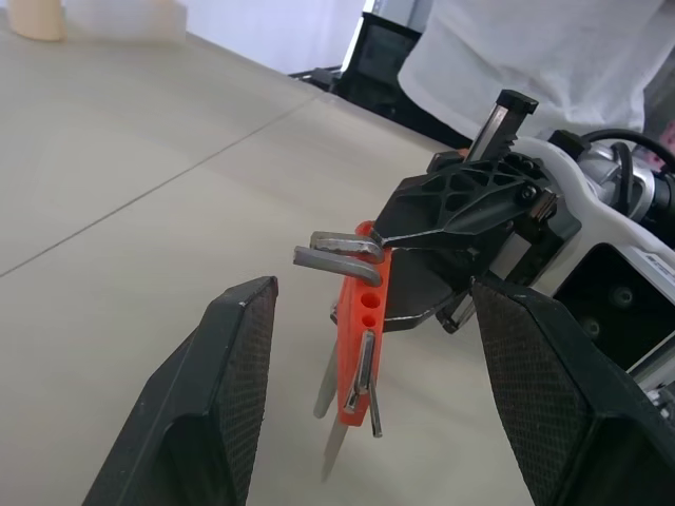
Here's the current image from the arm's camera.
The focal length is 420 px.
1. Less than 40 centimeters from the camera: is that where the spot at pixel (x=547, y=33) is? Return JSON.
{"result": false}
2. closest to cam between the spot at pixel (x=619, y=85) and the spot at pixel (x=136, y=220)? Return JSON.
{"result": "spot at pixel (x=136, y=220)"}
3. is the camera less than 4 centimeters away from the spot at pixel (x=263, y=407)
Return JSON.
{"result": false}
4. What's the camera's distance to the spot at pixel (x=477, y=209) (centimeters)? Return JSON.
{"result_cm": 12.4}
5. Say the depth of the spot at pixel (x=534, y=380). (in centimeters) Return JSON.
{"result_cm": 7.1}
